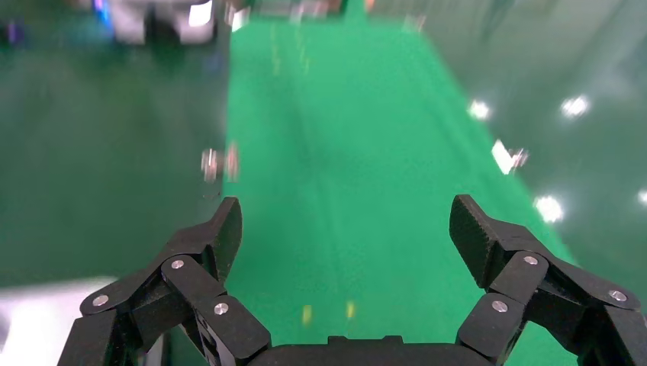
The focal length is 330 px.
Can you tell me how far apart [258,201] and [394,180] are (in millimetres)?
234

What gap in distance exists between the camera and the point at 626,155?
62.9 cm

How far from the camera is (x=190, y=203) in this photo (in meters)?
0.54

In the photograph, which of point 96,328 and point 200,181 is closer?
point 96,328

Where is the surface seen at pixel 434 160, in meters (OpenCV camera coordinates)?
(0.199, -0.048, 0.610)

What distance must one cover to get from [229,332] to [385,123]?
24.48 inches

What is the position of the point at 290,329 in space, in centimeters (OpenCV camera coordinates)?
(-4.6, 18.5, 42.8)

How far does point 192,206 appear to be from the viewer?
539 mm

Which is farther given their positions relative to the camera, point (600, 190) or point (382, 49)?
point (382, 49)

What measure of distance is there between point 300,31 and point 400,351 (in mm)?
899

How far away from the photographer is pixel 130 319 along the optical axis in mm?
88

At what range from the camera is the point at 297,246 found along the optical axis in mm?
497

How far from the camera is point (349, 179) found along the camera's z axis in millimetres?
576

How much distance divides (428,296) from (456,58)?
23.76 inches

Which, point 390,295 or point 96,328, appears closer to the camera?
point 96,328

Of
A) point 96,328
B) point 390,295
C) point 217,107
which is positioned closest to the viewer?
point 96,328

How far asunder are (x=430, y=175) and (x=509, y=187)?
0.14 meters

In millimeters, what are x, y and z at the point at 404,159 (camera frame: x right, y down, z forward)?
(144, -49, 608)

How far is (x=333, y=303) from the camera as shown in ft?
1.48

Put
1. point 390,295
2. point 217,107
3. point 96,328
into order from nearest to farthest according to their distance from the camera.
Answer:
point 96,328 → point 390,295 → point 217,107

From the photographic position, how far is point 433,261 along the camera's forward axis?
0.49 meters

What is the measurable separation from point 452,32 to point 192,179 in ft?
2.46

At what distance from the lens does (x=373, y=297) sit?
457 mm
